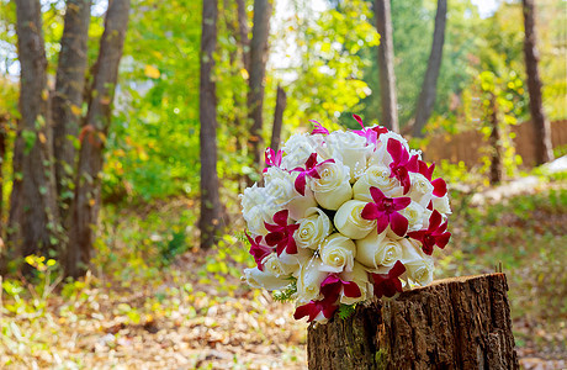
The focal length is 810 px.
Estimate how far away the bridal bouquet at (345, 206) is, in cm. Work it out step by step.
Edges: (241, 210), (450, 210)
True size: about 26.1 cm
Apparent size = 450 - 241 = 209 px
Distance = focal length * true size / apparent size = 810 * 26.1 / 209 = 101.2 cm
